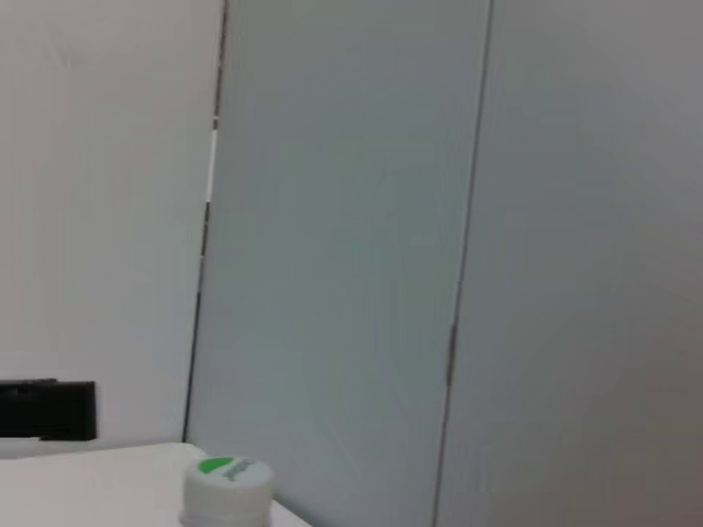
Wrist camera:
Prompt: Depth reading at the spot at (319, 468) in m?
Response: 0.642

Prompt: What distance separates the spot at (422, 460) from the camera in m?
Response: 0.541

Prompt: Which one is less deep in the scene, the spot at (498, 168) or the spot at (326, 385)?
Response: spot at (498, 168)

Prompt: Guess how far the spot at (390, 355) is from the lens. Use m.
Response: 0.575

